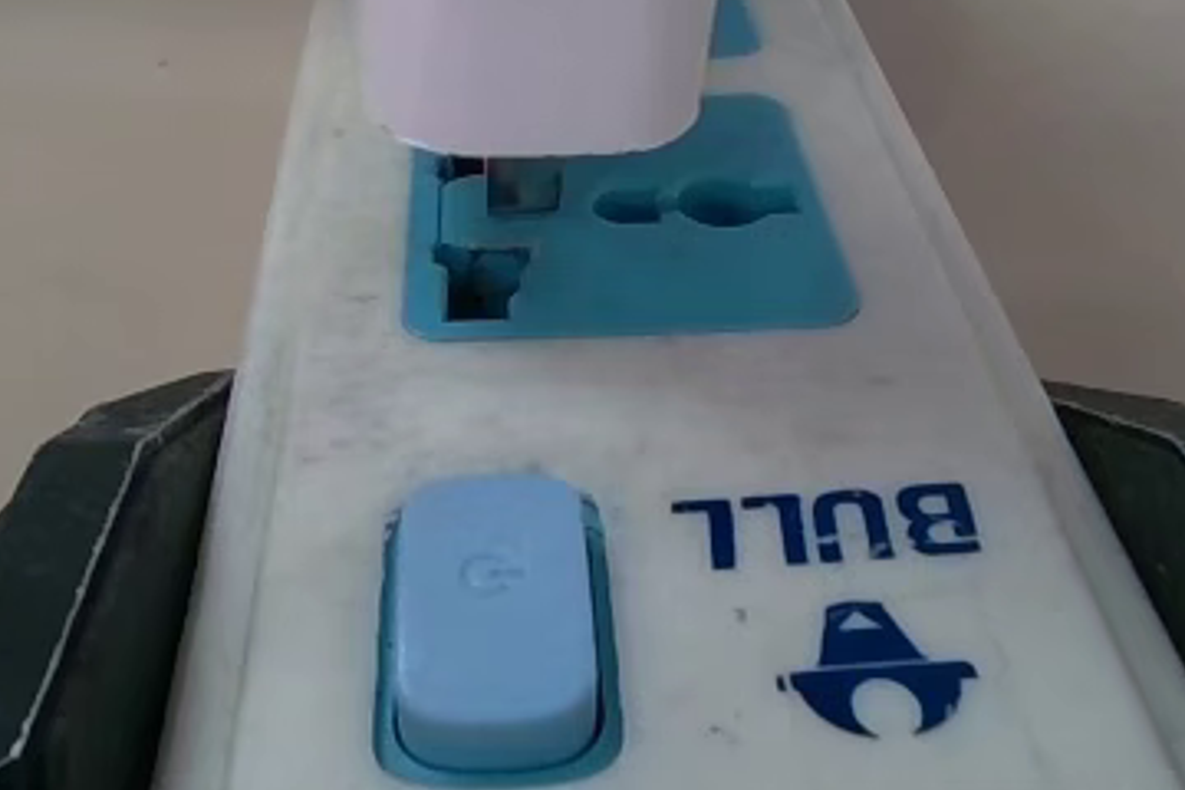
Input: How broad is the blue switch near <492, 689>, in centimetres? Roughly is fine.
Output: around 1 centimetre
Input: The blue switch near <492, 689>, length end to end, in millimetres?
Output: around 17 millimetres
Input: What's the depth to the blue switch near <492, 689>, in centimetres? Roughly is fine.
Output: around 7 centimetres
